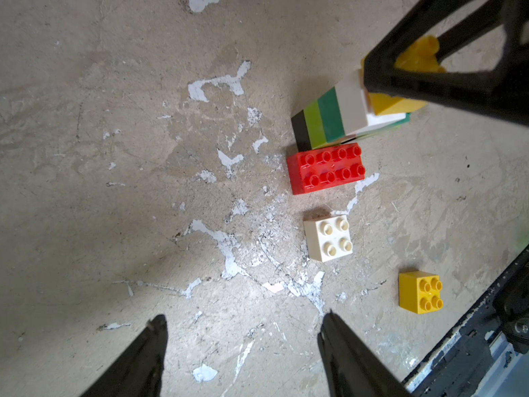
In a straight line, how far is the white brick at (x=328, y=239) from the fingertips?
(A) 11 centimetres
(B) 20 centimetres
Answer: (A)
Exercise: find the lateral displacement from the fingertips to the giraffe.
(A) 6 centimetres to the right
(B) 6 centimetres to the left
Answer: (A)
What forward distance along the tool axis separates the fingertips from the loose yellow brick at (x=418, y=292)?
(A) 9 centimetres
(B) 4 centimetres
Answer: (A)
Would the tool's pointing direction hit within 5 centimetres of the red brick at (x=326, y=168)?
(A) No
(B) Yes
Answer: (A)
In the gripper's frame of reference, is the giraffe up or down from the jaws' axis, and how much?
(A) 7 centimetres up
(B) 7 centimetres down
Answer: (A)
How far is the loose yellow brick at (x=418, y=292) laterally from where the fingertips are?
(A) 16 centimetres to the right
(B) 16 centimetres to the left
Answer: (A)
